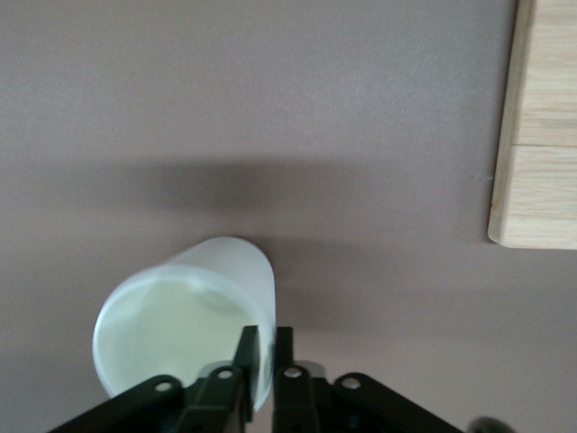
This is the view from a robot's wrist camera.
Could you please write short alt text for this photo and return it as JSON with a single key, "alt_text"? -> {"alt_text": "A black gripper at the rim of a white cup on a plain grey surface, with the corner of a pale wooden piece at the upper right."}
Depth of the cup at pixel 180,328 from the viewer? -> approximately 18.9 cm
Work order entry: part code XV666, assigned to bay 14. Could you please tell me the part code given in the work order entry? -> The part code is XV666.
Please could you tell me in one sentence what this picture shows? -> The picture shows a black two-fingered gripper at the edge of a white cup, with part of a pale wooden object nearby on a plain surface.
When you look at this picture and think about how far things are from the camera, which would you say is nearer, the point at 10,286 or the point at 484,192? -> the point at 484,192
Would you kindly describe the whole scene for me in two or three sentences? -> A white, cup-like cylinder sits on a smooth grey-brown surface, with the black fingers of a gripper at its rim. Soft shadows fall across the surface behind it. Part of a light wooden object with a rounded corner is visible at the upper right.
